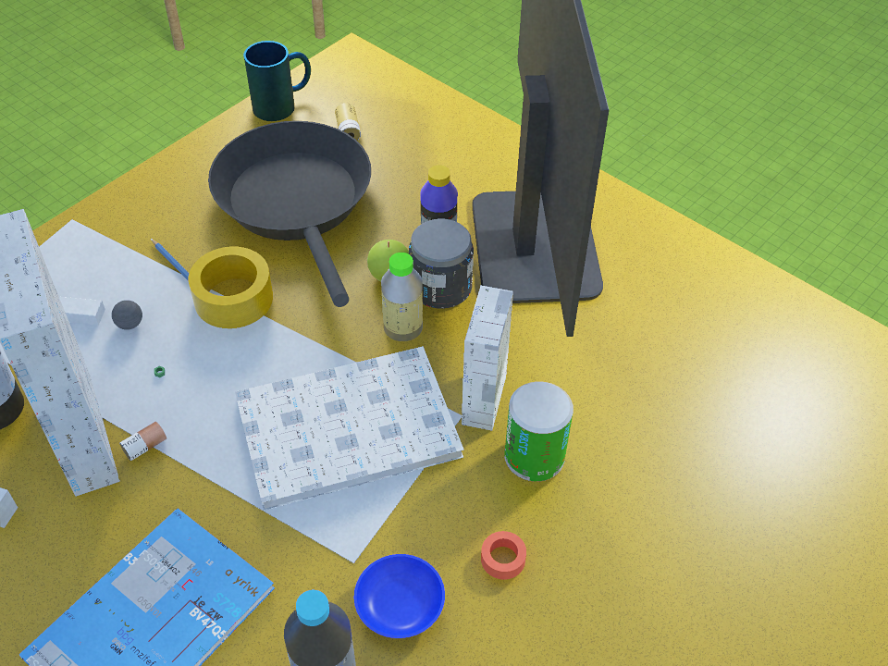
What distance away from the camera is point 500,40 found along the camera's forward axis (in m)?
2.919

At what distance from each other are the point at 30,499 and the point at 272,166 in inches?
24.93

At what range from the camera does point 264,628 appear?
116.7 centimetres

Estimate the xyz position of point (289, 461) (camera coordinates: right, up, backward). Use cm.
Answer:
(-18.5, -15.4, -128.4)

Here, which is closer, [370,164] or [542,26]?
[542,26]

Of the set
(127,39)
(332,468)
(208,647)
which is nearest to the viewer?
(208,647)

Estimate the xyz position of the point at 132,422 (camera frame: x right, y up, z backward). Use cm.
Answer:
(-39.1, -11.2, -134.0)

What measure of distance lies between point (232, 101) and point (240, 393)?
5.152 feet

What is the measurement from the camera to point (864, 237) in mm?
2441

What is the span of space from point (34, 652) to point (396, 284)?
592 millimetres

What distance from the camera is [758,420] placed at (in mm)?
1352

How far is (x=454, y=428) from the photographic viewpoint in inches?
51.82

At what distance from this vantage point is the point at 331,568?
47.82 inches

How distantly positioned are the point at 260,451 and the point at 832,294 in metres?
1.505

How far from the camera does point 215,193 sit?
1558 mm

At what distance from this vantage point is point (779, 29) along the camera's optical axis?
296.3 centimetres

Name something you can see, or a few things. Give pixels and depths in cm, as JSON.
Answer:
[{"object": "pan", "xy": [292, 185], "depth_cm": 161.9}, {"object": "jar", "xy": [443, 262], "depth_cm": 139.5}]

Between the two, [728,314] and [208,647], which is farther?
[728,314]
